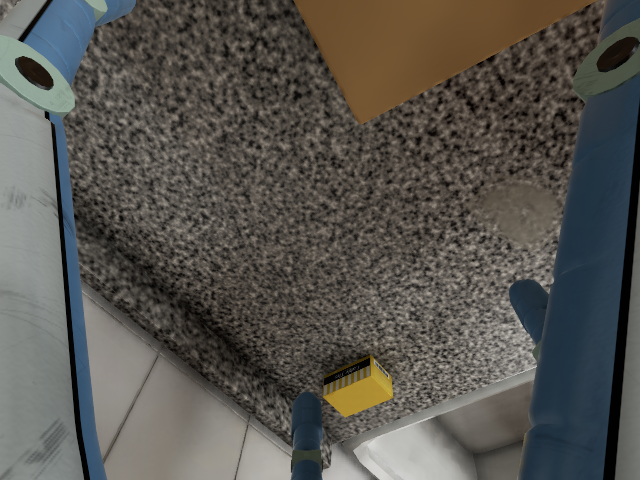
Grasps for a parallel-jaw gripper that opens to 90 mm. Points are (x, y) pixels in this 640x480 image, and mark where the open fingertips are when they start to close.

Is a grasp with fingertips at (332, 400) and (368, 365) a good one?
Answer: No

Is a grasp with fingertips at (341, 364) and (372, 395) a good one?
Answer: Yes

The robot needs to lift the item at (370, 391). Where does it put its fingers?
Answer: [[322, 385], [371, 354]]

